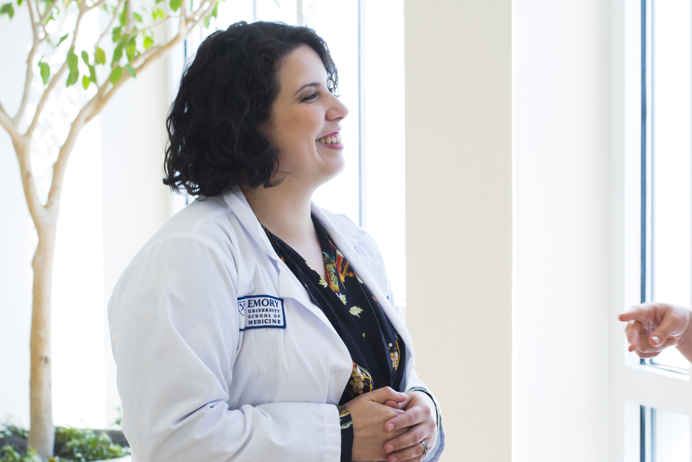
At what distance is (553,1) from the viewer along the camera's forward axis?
2.96m

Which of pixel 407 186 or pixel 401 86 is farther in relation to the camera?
pixel 401 86

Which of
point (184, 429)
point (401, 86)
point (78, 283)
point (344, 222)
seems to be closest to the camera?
point (184, 429)

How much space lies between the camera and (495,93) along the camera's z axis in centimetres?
299

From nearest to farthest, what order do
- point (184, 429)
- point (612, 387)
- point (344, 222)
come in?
point (184, 429) → point (344, 222) → point (612, 387)

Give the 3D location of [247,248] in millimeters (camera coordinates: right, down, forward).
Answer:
(-150, 26, 1938)

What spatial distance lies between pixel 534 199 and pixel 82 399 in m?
3.04

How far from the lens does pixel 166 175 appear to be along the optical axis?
2.12m

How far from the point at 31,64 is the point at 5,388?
62.9 inches

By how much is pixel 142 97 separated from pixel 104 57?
5.13 ft

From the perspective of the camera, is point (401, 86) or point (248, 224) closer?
point (248, 224)

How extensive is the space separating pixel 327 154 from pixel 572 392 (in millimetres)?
1230

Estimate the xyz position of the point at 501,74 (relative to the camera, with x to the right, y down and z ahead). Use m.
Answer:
(0.37, -0.37, 2.96)

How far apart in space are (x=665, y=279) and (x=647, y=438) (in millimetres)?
388

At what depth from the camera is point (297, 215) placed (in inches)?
81.9

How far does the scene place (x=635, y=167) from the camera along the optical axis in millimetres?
2973

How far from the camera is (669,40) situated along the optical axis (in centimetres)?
290

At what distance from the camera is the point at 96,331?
215 inches

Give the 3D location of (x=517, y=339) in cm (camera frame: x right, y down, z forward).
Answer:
(41, 26, 295)

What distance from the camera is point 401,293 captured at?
4.25 metres

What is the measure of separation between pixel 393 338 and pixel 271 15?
10.6 feet

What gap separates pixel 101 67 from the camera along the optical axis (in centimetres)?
525

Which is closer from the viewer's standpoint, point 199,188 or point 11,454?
point 199,188
